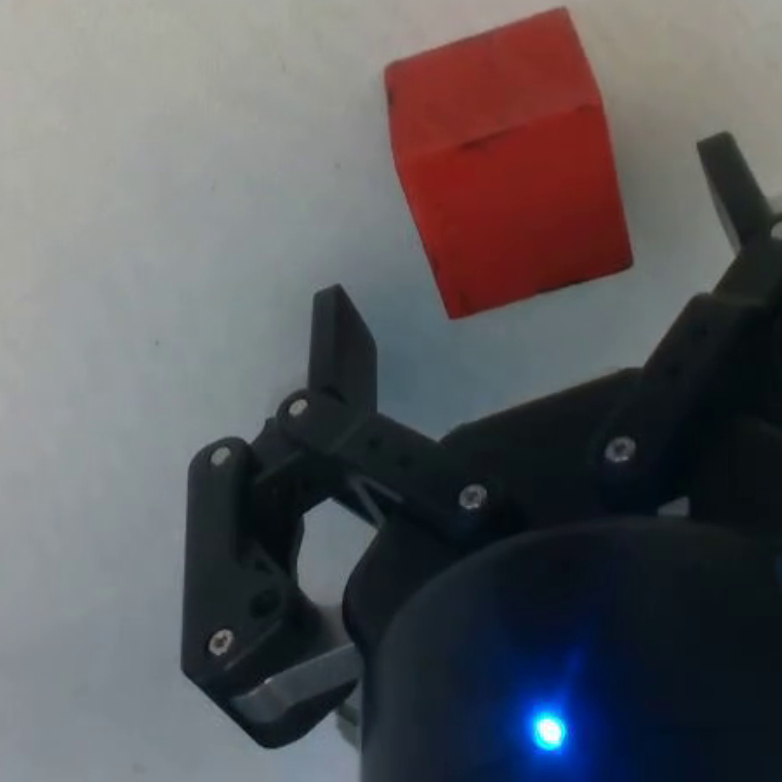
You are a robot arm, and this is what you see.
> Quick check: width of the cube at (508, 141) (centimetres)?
4.8 centimetres
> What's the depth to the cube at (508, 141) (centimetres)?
24.0 centimetres
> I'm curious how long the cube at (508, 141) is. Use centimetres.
6.8 centimetres
